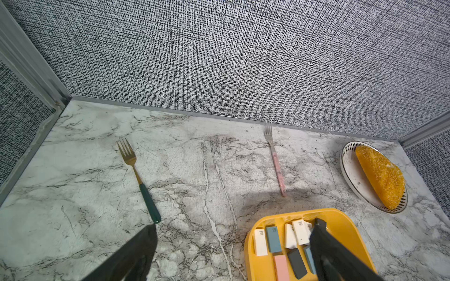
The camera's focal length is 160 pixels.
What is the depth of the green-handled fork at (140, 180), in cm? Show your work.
Physical size ~ 19.8 cm
Opposite edges: (121, 140), (160, 221)
Size in pixels = sqrt((160 - 121)**2 + (221 - 140)**2) = 90 px
Depth = focal length * physical size / size in pixels = 160 * 19.8 / 90 = 35.2 cm
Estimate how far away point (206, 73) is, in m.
0.40
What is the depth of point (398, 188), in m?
0.39
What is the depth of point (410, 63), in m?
0.39
